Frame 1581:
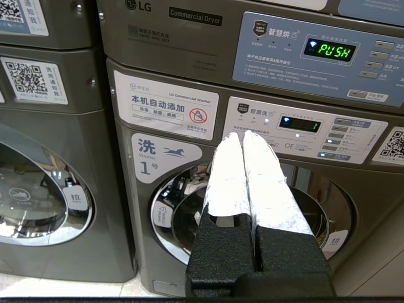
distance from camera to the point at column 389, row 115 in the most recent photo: 17.6 in
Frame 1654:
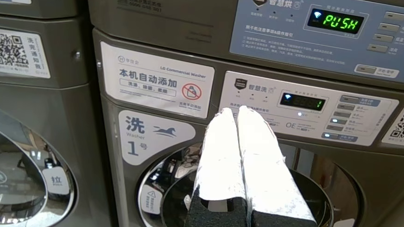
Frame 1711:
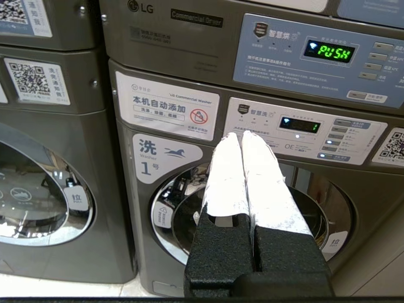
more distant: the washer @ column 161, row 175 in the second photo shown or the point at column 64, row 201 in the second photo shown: the point at column 64, row 201 in the second photo shown
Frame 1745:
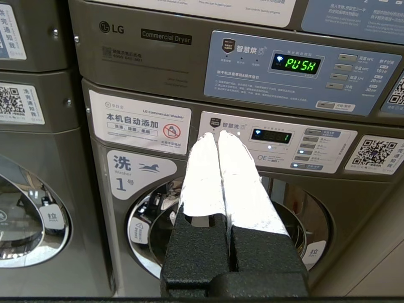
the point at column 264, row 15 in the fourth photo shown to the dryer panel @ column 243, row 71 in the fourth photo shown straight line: 3.2 in
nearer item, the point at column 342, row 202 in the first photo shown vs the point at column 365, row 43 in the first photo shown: the point at column 365, row 43 in the first photo shown
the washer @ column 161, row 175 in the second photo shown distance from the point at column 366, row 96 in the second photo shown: 17.0 in
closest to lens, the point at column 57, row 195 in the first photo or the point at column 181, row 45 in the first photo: the point at column 181, row 45 in the first photo
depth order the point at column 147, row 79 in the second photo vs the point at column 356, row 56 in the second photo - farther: the point at column 147, row 79 in the second photo
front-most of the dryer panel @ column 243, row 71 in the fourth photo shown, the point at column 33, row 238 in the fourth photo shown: the dryer panel @ column 243, row 71 in the fourth photo shown
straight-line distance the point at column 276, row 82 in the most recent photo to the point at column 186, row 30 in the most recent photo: 6.2 in
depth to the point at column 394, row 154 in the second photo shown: 21.7 in
